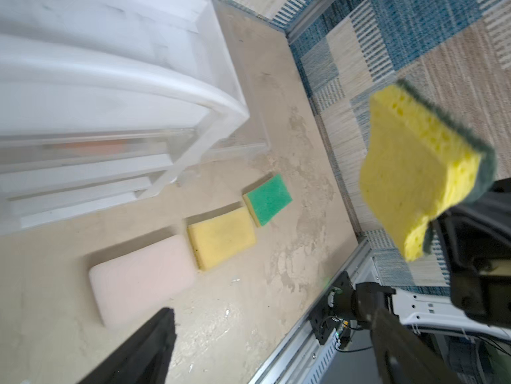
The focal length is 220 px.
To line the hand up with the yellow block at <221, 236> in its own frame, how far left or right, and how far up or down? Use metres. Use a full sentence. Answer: The alignment correction needed for the yellow block at <221, 236> in the gripper frame is 0.093m left and 0.143m down.
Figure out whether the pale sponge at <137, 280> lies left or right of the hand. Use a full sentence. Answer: Measured against the claw, the pale sponge at <137, 280> lies left.
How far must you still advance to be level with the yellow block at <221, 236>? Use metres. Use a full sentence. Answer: Counting only the direction the gripper points, the yellow block at <221, 236> is ahead of the jaw tips by 0.246m.
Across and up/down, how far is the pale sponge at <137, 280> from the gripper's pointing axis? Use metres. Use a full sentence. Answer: The sideways and vertical offset from the gripper's axis to the pale sponge at <137, 280> is 0.174m left and 0.129m down.
